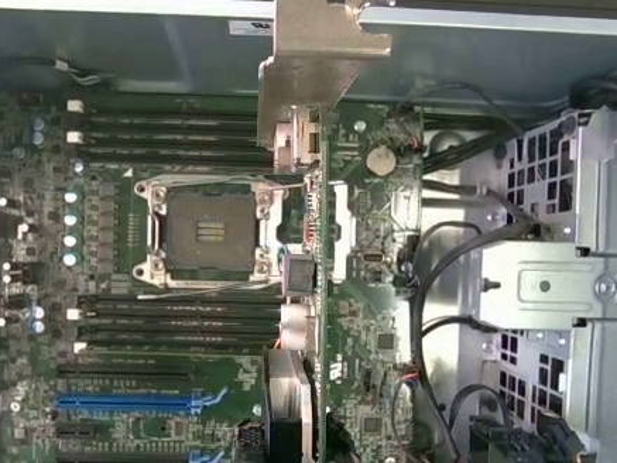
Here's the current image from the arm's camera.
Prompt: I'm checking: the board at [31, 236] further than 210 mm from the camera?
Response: Yes.

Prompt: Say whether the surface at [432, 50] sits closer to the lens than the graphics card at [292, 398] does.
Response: No.

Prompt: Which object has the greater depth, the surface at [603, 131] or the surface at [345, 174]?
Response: surface at [345, 174]

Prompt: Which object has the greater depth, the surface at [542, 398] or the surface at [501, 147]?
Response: surface at [501, 147]

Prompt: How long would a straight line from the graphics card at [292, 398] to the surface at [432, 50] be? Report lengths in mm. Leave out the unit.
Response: 208

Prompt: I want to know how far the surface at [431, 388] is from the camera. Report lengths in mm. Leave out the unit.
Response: 372

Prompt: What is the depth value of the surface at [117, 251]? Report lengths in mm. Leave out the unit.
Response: 363

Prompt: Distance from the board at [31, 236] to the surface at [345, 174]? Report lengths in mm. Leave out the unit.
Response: 214

